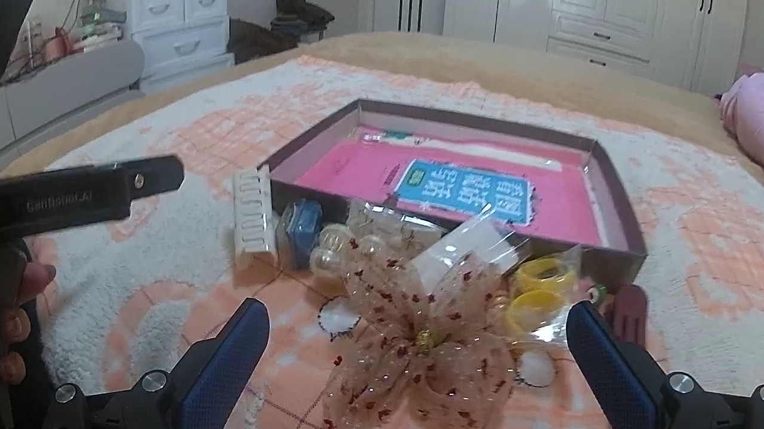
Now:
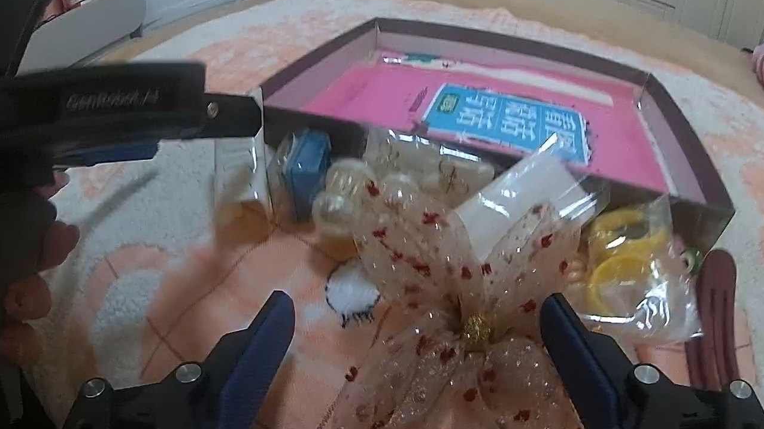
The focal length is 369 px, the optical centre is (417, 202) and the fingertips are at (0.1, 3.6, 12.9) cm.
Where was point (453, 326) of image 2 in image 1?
[408, 336]
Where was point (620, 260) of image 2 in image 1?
[533, 294]
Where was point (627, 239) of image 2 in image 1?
[540, 278]
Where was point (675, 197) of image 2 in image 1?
[593, 246]
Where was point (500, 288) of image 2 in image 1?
[439, 309]
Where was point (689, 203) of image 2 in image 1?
[606, 251]
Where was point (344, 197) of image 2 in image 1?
[333, 251]
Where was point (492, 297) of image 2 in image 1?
[435, 316]
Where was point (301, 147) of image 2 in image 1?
[300, 213]
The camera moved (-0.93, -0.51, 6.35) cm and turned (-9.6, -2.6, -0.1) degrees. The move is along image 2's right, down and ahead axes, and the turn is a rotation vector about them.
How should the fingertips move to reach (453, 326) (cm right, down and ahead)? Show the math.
Match in image 1: (408, 336)
Lens distortion: small
Corrected for the turn = (408, 336) rotated by (9.6, 2.6, 0.1) degrees = (425, 269)
Shift in y = 269 − 326 = -57 px
Pixels from centre = 269 − 202 = 67 px
Depth = (focal length × move down − pixels from centre × move ahead) / shift = (369 × (-0.51) − 67 × 6.35) / (-57) = (-188.19 − 425.45) / (-57) = -613.64 / (-57) = 10.8 cm
Right of the camera ≈ 1.1 cm
Down from the camera ≈ 3.8 cm
Offset = (right, down, depth) − fingertips = (1.1, 3.8, 10.8) − (0.1, 3.6, 12.9) = (1.0, 0.2, -2.1) cm
If I closed now, would that point be between the fingertips? yes
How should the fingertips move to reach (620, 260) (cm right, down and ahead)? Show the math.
Match in image 1: (533, 294)
Lens distortion: too large to triangulate
Depth ≈ 12.9 cm
Right of the camera ≈ 8.1 cm
Down from the camera ≈ 2.3 cm
Offset = (right, down, depth) − fingertips = (8.1, 2.3, 12.9) − (0.1, 3.6, 12.9) = (8.0, -1.3, 0.0) cm
If I closed now, would that point be between the fingertips? no
